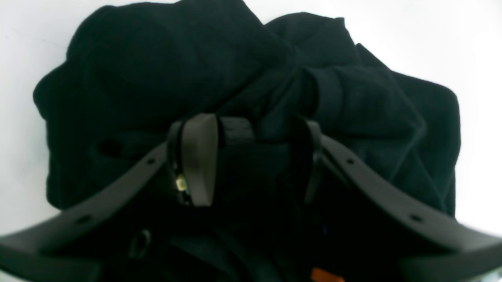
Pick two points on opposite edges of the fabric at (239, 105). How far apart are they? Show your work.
Actual span: about 28.9 cm
Endpoints: (34, 103), (458, 109)
Apparent span = sqrt((458 - 34)^2 + (109 - 103)^2) = 424 px
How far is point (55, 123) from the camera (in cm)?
12.3
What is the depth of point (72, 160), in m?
0.12
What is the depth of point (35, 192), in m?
0.15
